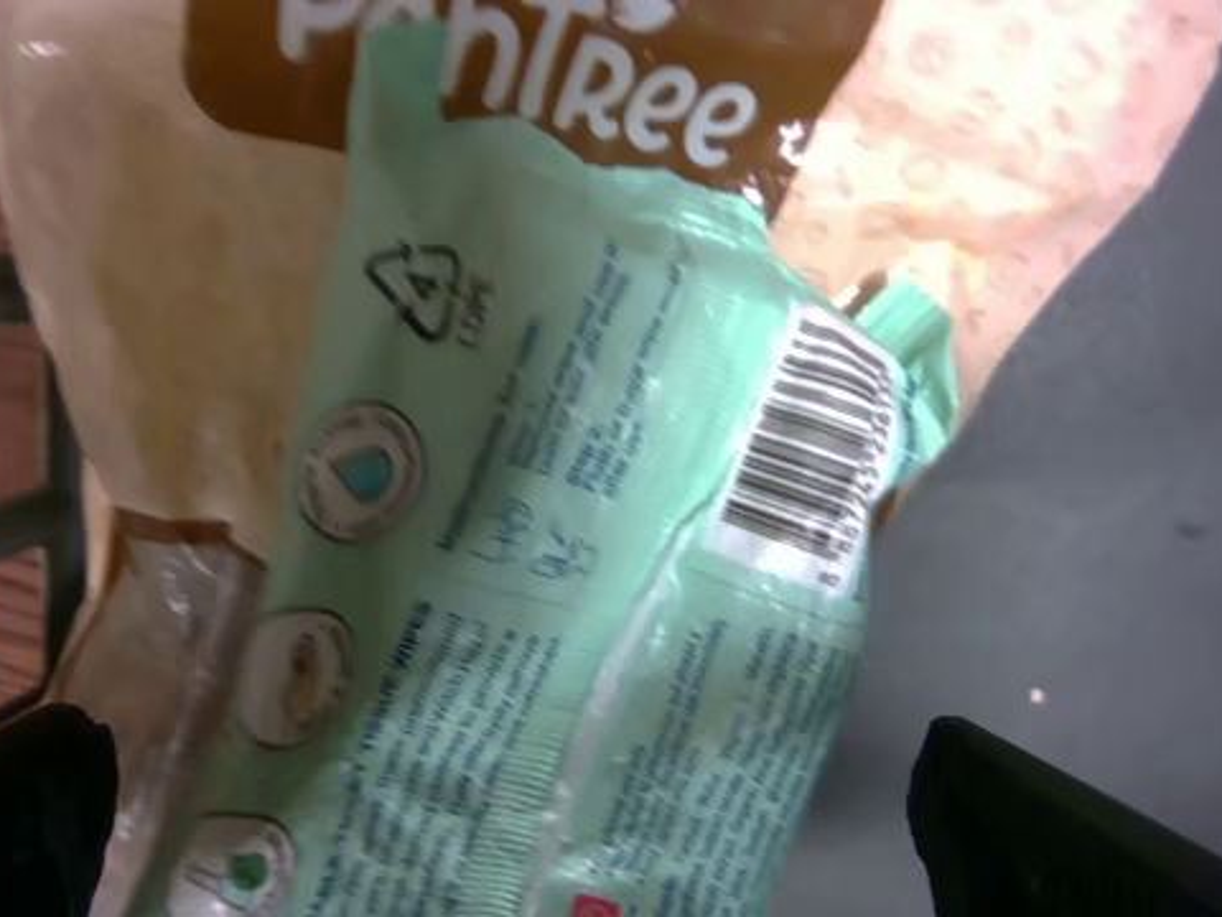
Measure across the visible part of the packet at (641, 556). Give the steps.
Physical size ≈ 6.5 cm
Opposite edges: (290, 466), (862, 614)
Size in the image = √((862 − 290)² + (614 − 466)²) = 591 px
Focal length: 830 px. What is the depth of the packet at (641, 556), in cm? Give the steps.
Distance from the camera = focal length × physical size ÷ size in the image = 830 × 6.5 ÷ 591 = 9.1 cm
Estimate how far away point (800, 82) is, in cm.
9.0
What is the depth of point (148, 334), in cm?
9.3
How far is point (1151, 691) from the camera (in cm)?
12.6
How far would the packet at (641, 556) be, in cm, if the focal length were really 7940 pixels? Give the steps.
Distance from the camera = focal length × physical size ÷ size in the image = 7940 × 6.5 ÷ 591 = 87.3 cm
